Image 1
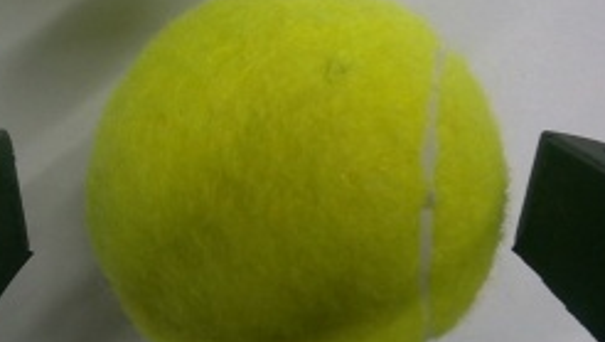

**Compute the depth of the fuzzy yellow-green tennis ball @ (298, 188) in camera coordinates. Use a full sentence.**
From where the picture was taken, the fuzzy yellow-green tennis ball @ (298, 188) is about 0.063m away.

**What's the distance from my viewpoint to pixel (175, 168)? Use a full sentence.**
From the look of it, pixel (175, 168) is 0.064m from the camera.

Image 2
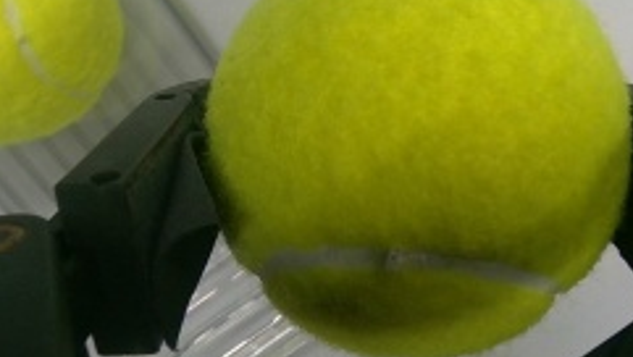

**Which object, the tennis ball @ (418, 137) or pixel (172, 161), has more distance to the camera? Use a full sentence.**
Measured from the camera, the farther of the tennis ball @ (418, 137) and pixel (172, 161) is pixel (172, 161).

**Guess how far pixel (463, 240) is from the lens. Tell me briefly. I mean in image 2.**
The camera sees pixel (463, 240) at a depth of 0.062m.

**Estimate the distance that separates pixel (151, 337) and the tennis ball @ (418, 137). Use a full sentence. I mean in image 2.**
The direct distance between pixel (151, 337) and the tennis ball @ (418, 137) works out to 0.044m.

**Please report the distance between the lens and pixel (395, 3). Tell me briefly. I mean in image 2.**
The distance between the lens and pixel (395, 3) is 0.061m.

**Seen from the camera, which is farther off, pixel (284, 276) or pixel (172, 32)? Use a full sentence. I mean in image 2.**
Between pixel (284, 276) and pixel (172, 32), the object deeper in the scene is pixel (172, 32).

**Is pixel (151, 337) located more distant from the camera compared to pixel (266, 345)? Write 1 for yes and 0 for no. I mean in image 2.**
0

